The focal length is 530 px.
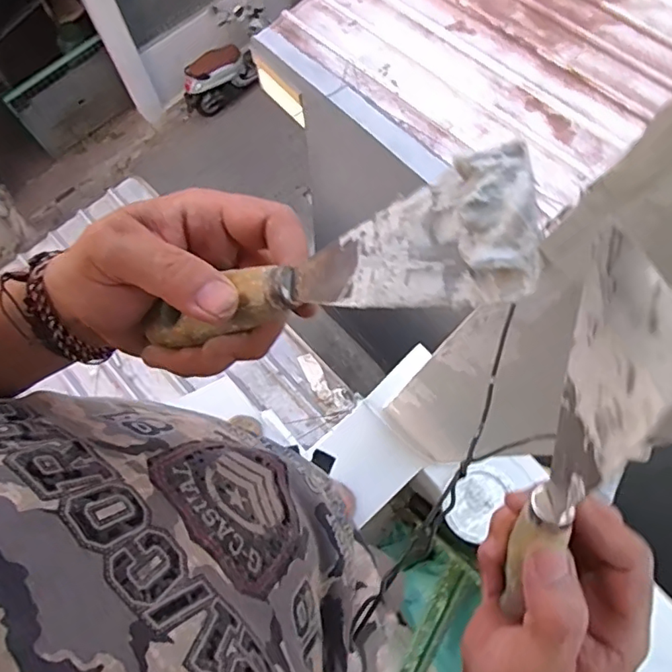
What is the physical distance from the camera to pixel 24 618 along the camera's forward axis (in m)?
0.182

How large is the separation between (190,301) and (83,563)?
11.6 centimetres

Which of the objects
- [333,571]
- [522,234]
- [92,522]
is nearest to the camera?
[522,234]

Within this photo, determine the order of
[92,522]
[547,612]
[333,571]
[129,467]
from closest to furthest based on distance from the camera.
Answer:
[547,612], [92,522], [129,467], [333,571]

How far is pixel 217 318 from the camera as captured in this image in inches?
7.86

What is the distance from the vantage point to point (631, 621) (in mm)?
217

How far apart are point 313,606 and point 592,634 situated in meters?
0.168

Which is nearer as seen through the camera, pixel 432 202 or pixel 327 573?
pixel 432 202

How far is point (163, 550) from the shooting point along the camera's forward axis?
0.252 m

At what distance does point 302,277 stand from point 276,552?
19.8cm

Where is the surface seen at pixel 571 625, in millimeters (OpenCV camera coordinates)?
(89, 110, 201)

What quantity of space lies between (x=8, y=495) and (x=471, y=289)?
0.198m

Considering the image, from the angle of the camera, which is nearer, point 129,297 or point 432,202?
point 432,202

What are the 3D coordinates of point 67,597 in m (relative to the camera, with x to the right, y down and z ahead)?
(-0.101, 0.098, 0.199)

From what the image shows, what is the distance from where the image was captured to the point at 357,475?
4.316ft

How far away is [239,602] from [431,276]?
8.02 inches

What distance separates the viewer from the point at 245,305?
20.1 centimetres

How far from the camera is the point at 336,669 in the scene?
1.102 ft

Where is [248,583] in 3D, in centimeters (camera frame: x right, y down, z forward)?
(-4.7, 13.3, 28.4)

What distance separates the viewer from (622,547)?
0.715 ft

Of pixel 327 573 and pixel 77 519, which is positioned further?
pixel 327 573

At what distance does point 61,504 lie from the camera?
0.738 ft

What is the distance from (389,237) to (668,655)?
61.36 inches
